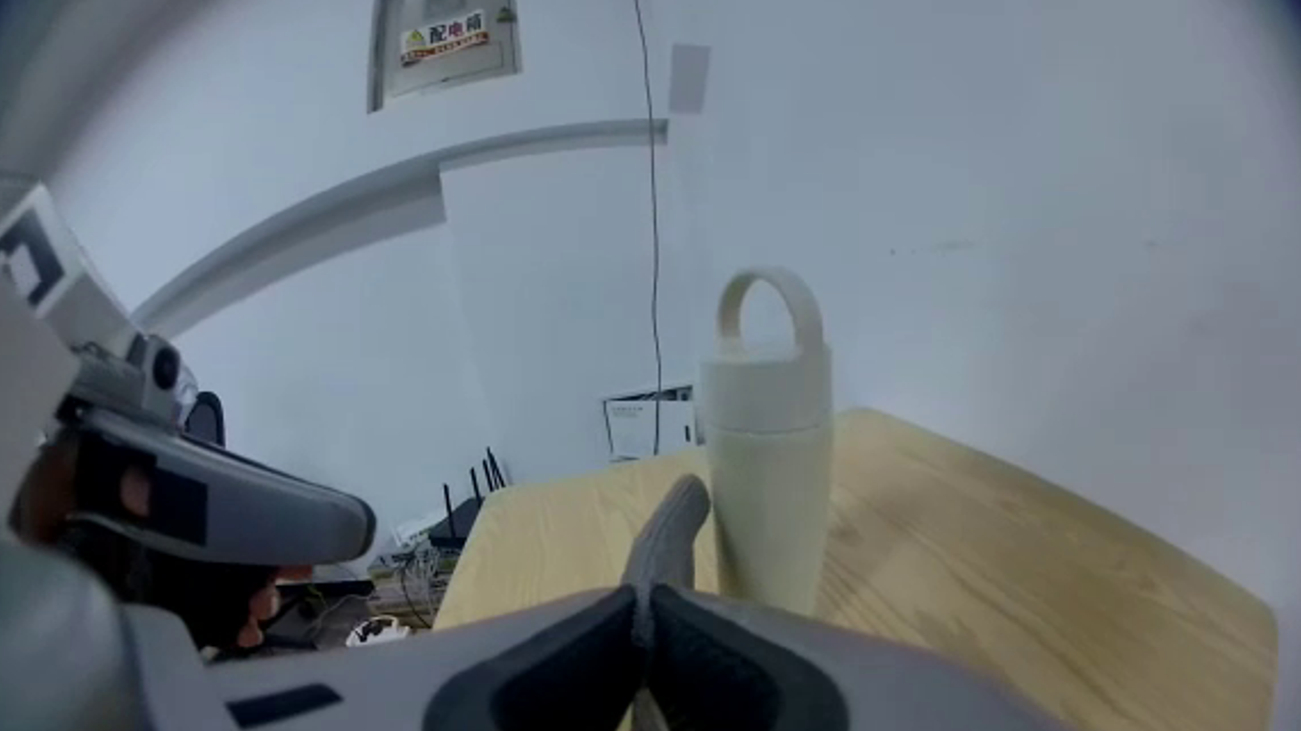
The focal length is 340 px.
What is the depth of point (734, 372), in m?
0.131
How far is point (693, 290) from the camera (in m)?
1.005
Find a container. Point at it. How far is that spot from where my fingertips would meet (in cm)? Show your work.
Where the fingertips would meet: pixel (621, 579), depth ≈ 10.7 cm
Container: pixel (766, 458), depth ≈ 13.4 cm
Ahead = object depth - fingertip depth = 13.4 - 10.7 = 2.7 cm
Right of the fingertips ≈ 5.7 cm
Down from the fingertips ≈ -3.7 cm
Total distance = √(ahead² + right² + down²) = √(2.7² + 5.7² + (-3.7)²) = 7.3 cm
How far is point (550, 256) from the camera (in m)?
0.906
